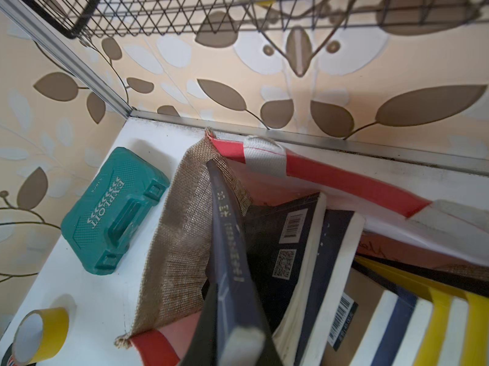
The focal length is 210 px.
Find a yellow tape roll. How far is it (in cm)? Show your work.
Location: (42, 329)
Edge pixels: (13, 339), (67, 333)
Apparent size = √((67 - 13)² + (339 - 333)²) = 54 px
Real size ≈ 11.4 cm
Depth = focal length · real size / apparent size = 210 · 11.4 / 54 = 44.3 cm
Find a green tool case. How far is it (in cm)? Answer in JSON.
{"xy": [115, 209], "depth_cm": 47.9}
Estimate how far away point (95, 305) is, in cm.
46.2
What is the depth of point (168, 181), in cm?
51.9
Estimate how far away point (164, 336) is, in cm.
18.5
